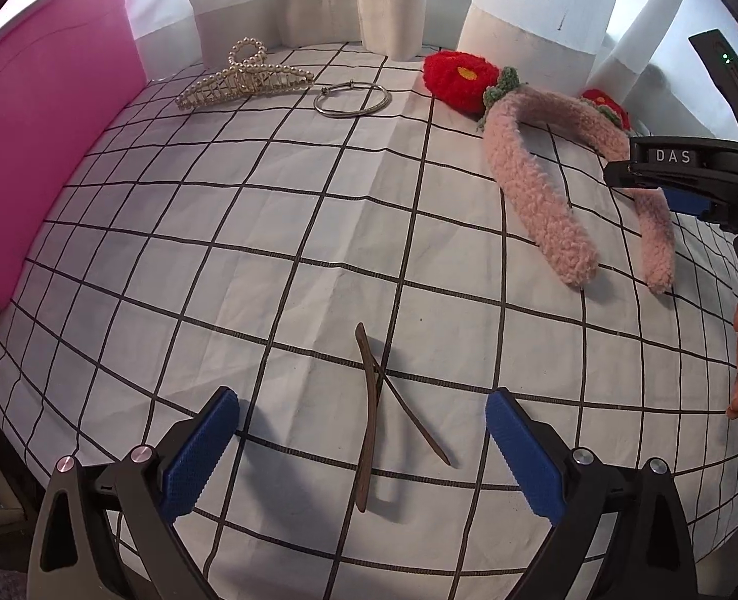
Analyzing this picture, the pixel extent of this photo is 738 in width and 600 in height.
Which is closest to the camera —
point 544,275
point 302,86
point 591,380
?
point 591,380

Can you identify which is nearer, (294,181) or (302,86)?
(294,181)

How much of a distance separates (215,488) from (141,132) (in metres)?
0.282

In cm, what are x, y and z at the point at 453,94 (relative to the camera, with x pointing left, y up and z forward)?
(-5.8, 14.1, 17.4)

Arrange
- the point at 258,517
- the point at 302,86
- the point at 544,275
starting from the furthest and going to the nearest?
the point at 302,86 → the point at 544,275 → the point at 258,517

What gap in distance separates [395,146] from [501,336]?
123 mm

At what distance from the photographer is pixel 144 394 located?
112mm

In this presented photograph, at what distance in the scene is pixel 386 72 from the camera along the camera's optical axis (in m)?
0.209

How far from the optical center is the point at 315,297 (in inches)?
5.19

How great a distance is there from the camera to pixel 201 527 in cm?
8.9

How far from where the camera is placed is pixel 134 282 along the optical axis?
0.439ft

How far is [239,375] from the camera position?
118mm

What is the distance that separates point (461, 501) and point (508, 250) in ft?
0.385

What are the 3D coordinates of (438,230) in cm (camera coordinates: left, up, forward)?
(-3.4, 3.4, 14.7)

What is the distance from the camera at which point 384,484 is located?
4.05 inches

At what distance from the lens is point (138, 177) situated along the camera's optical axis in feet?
0.546

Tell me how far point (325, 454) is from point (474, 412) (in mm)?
61

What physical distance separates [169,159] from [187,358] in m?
0.150

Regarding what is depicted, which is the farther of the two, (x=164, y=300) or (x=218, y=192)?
(x=218, y=192)

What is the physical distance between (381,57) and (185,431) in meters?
0.309

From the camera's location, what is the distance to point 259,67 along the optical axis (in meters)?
0.173

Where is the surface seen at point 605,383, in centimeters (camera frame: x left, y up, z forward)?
(-11.7, -4.1, 11.7)
